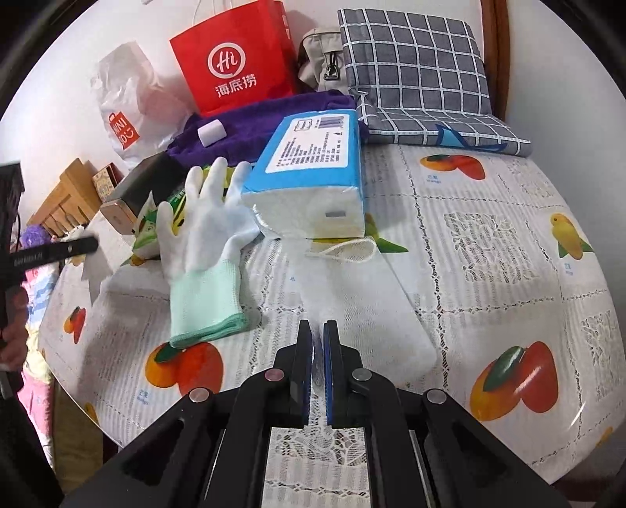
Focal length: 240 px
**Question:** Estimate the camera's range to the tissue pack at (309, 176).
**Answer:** 16.4 centimetres.

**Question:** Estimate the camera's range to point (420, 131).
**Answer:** 25.1 centimetres.

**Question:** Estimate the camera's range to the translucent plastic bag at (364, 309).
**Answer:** 15.9 centimetres.

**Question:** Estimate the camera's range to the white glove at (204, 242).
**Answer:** 19.0 centimetres.

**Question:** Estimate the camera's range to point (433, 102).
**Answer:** 31.5 centimetres.

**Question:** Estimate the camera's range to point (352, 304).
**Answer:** 16.3 centimetres.

